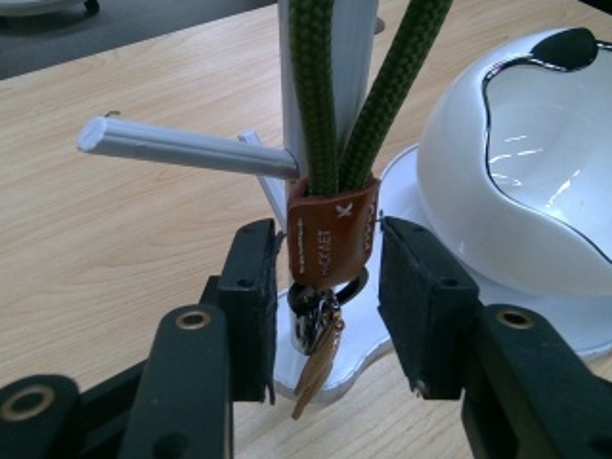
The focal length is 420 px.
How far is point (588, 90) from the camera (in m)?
0.23
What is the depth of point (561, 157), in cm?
24.9
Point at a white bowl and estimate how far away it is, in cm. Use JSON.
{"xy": [555, 157], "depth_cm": 25.0}
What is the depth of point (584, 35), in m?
0.19
